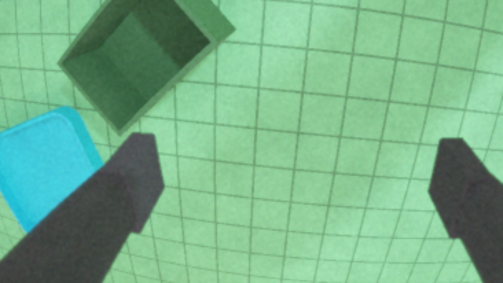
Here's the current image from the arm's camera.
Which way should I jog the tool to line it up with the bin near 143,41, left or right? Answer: left
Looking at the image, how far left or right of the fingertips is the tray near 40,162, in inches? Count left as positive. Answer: +12.5
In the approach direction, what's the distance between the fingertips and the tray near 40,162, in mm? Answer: 216
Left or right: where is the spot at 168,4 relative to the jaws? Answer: left
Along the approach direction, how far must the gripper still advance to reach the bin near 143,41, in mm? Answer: 220
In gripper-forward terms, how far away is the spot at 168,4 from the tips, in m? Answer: 0.221
